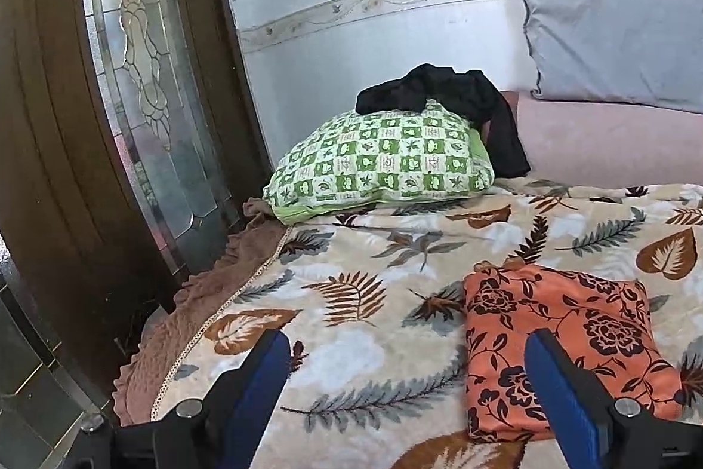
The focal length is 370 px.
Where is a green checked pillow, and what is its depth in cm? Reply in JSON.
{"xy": [384, 155], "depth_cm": 77.2}
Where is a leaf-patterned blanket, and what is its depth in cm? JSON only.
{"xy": [367, 466], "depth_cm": 34.1}
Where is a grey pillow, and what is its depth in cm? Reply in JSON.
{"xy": [606, 39], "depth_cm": 74.0}
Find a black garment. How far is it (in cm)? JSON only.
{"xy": [470, 96], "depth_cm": 84.7}
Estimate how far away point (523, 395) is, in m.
0.33
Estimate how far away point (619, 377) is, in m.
0.32
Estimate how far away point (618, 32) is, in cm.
71.9
